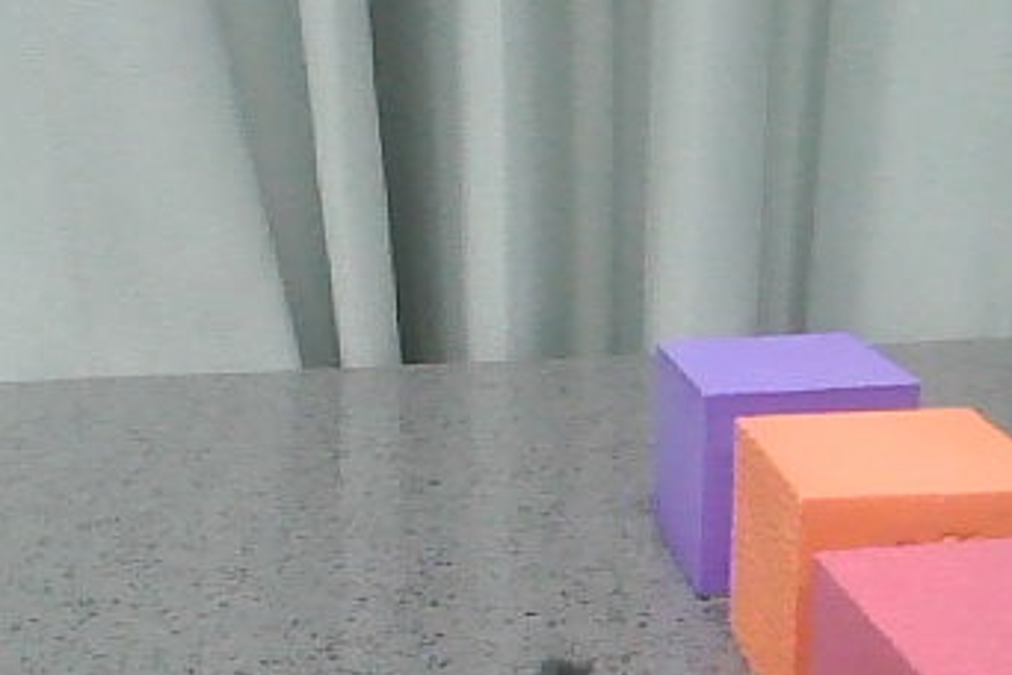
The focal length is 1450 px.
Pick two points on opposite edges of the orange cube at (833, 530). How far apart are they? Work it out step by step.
Actual span: about 7.7 cm
Edges: (732, 608), (981, 417)
Apparent span = sqrt((981 - 732)^2 + (608 - 417)^2) = 314 px
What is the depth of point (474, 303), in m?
0.674
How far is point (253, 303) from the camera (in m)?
0.644
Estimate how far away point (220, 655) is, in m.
0.377
